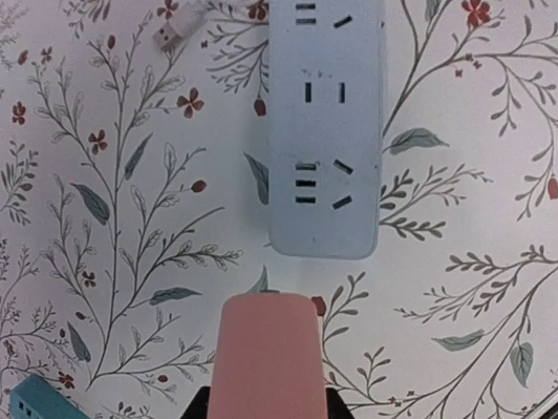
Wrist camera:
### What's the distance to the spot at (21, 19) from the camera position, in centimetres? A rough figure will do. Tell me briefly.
In this image, the depth of the spot at (21, 19) is roughly 18 centimetres.

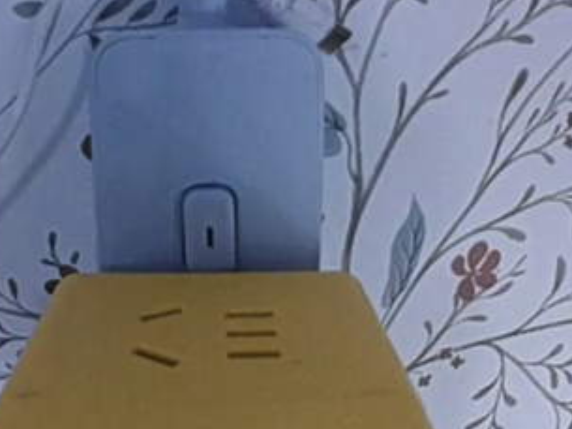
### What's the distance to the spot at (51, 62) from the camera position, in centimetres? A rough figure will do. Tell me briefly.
In this image, the depth of the spot at (51, 62) is roughly 13 centimetres.

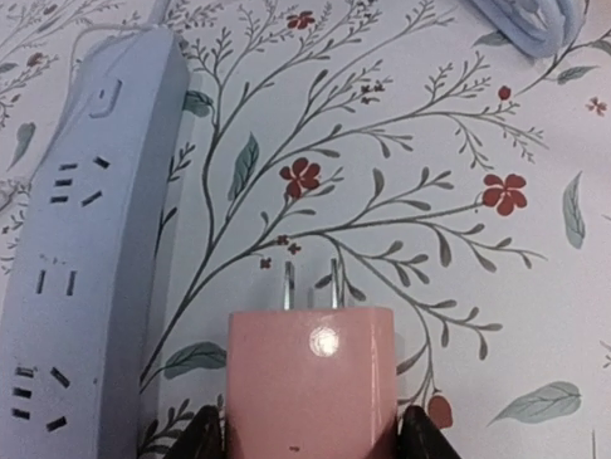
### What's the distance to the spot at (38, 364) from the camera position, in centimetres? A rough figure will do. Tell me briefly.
In this image, the depth of the spot at (38, 364) is roughly 11 centimetres.

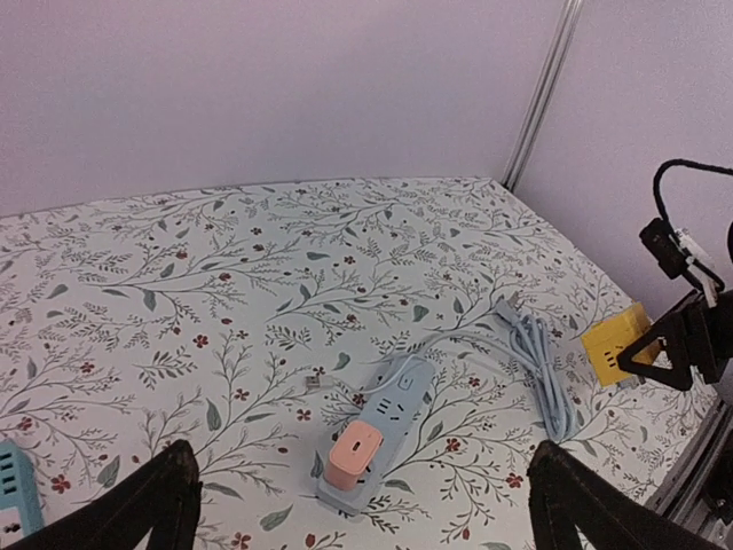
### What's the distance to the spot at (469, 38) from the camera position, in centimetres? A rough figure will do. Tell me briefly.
In this image, the depth of the spot at (469, 38) is roughly 64 centimetres.

